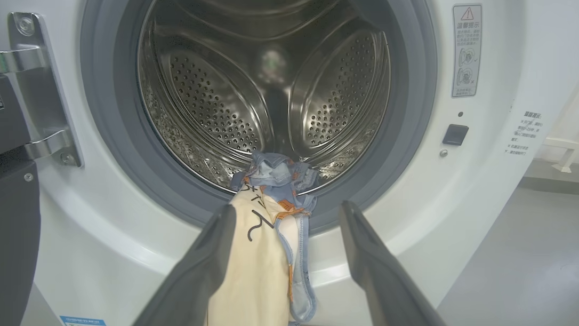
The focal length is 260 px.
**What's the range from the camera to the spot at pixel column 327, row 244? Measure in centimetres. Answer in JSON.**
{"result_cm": 34.7}

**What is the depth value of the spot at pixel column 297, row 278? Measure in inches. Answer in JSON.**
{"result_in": 12.5}

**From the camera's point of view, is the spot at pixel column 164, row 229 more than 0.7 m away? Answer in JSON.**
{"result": false}

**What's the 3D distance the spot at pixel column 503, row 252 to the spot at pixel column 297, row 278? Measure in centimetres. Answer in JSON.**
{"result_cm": 86.6}

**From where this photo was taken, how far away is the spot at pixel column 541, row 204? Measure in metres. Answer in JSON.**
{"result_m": 1.115}

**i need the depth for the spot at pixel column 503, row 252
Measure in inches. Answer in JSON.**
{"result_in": 32.0}

